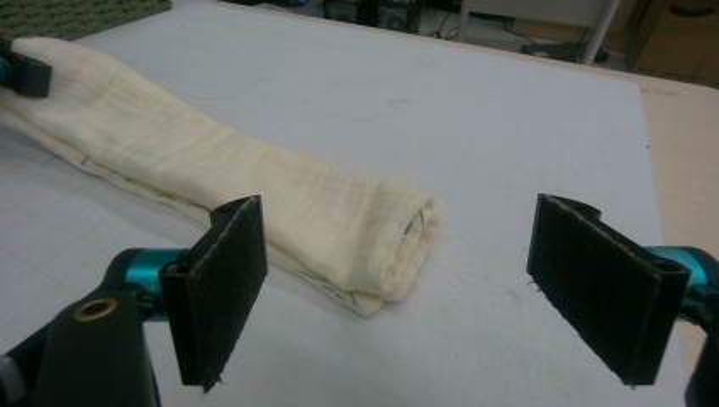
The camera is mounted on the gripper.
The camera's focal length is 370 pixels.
What depth would a depth sensor at the camera report for pixel x=307, y=312 (cm)? Roughly is fine. -> Roughly 17 centimetres.
Tell me how far into the scene pixel x=463, y=309 sits, measured from the camera. [cm] Roughly is fine. -> Roughly 18 centimetres.
Say how much deeper pixel x=631, y=204 sits than pixel x=31, y=277. [cm] Roughly is fine. -> Roughly 5 centimetres.
Is pixel x=202, y=77 out past 69 centimetres from the camera? -> No.
Relative to the camera, is pixel x=496, y=109 nearer than pixel x=90, y=285? -> No.
Roughly how far is pixel x=202, y=77 from pixel x=90, y=285 in the actual scene (cm)? Roughly is fine. -> Roughly 24 centimetres.
